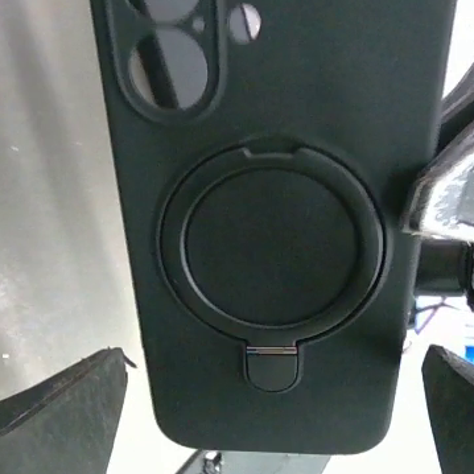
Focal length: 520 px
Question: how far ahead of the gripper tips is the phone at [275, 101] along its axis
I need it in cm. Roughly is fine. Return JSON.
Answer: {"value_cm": 2}

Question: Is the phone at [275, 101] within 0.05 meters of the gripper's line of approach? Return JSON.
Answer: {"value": false}

